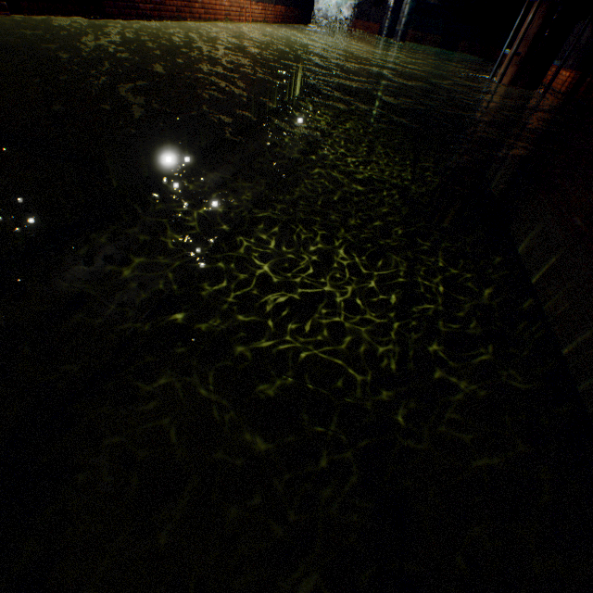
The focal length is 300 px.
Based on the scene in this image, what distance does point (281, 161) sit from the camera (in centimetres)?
1188

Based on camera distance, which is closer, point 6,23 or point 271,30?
point 6,23

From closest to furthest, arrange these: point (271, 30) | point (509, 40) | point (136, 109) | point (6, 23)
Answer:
point (6, 23)
point (136, 109)
point (509, 40)
point (271, 30)

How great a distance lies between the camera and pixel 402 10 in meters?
15.6

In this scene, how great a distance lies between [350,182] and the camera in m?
11.9

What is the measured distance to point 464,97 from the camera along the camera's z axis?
19.2 m

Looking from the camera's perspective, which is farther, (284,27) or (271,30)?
(284,27)

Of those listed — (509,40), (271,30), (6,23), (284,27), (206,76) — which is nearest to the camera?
(6,23)

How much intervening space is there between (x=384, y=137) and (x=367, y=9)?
7.96 meters

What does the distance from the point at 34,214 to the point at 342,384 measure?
20.9 feet

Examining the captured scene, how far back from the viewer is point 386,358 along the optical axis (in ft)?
19.3

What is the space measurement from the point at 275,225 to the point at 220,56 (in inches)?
220

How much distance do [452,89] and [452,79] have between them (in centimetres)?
56

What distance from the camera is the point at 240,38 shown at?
9852 millimetres

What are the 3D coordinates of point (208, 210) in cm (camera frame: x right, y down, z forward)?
(-247, -242, 838)

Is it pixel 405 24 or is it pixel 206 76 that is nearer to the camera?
pixel 206 76

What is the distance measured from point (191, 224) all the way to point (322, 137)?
10682mm

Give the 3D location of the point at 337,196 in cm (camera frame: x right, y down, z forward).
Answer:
(154, -372, 1108)

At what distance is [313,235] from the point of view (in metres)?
8.63

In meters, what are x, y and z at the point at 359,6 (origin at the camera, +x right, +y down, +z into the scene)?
(3.78, -17.57, 17.94)

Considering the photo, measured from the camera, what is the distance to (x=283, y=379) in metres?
5.22

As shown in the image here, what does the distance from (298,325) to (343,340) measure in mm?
992

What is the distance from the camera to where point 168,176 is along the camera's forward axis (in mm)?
8258
